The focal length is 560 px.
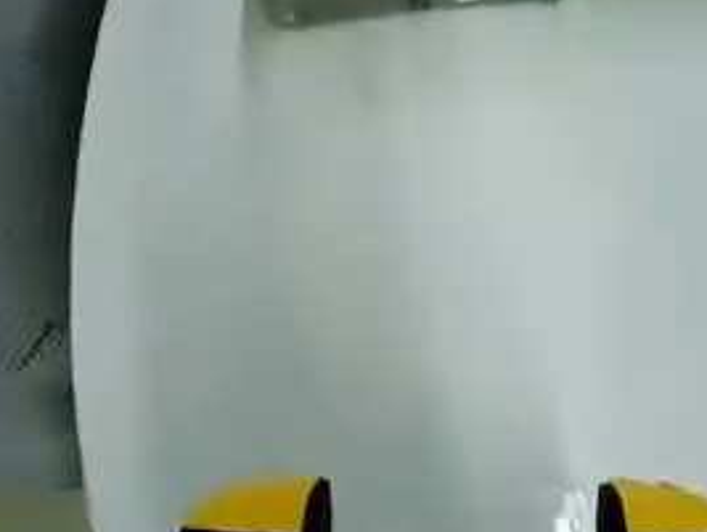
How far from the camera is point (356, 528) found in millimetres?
148

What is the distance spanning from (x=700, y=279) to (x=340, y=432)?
118 millimetres

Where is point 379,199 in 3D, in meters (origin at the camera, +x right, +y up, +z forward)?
(0.008, 0.020, 0.170)

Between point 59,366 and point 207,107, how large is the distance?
105mm

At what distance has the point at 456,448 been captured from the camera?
0.149 meters

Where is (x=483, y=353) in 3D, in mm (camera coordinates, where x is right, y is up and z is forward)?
(36, -25, 154)

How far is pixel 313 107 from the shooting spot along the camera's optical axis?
0.182m

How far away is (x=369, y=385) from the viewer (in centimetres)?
15.7

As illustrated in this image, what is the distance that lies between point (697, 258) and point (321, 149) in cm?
12.5

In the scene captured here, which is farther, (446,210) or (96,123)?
(96,123)

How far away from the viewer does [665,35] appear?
0.169 meters

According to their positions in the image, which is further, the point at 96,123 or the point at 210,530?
the point at 96,123

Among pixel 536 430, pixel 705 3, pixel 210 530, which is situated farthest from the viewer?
pixel 705 3

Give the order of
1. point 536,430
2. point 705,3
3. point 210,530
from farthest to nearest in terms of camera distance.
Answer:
point 705,3 > point 536,430 > point 210,530

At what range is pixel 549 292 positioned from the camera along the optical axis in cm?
15.5

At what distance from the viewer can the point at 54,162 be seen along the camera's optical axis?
0.664 ft

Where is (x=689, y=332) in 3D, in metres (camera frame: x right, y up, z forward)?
(0.099, -0.021, 0.145)

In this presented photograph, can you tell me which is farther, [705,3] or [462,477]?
[705,3]

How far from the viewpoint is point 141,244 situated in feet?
0.588

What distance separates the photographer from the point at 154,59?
7.79 inches

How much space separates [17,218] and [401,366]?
0.149 metres

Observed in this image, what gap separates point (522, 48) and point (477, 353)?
104mm

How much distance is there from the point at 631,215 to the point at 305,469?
12.4 centimetres
